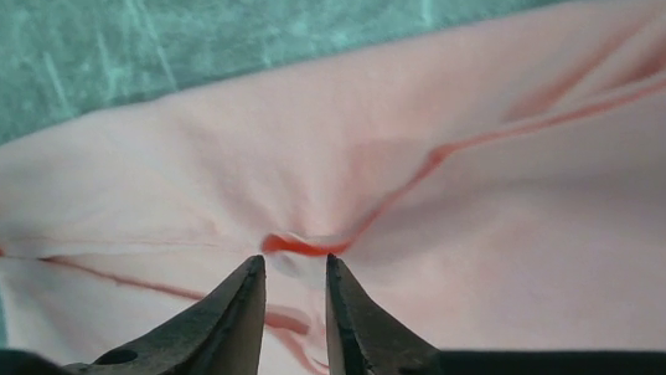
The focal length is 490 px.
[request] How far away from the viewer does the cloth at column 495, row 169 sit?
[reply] 0.174 m
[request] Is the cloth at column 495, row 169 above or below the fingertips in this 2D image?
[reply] above
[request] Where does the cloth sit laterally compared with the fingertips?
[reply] 0.071 m to the right
